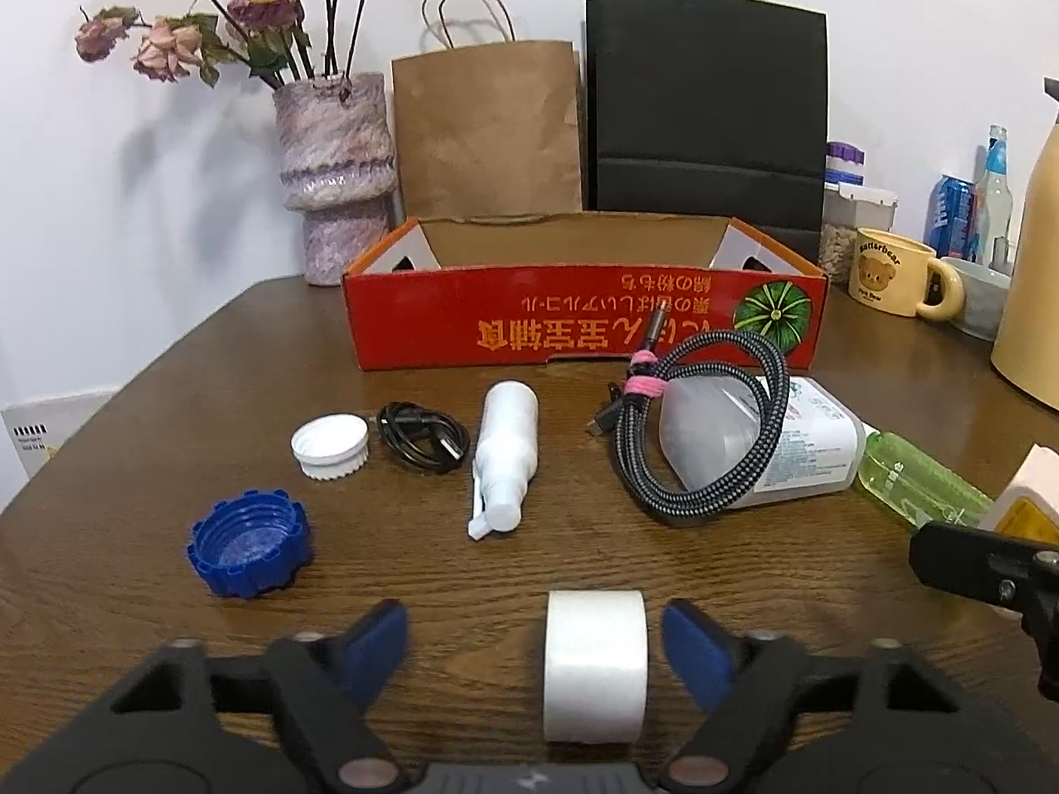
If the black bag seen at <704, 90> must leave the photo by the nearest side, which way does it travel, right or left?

right

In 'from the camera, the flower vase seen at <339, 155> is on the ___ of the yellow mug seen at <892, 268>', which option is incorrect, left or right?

right

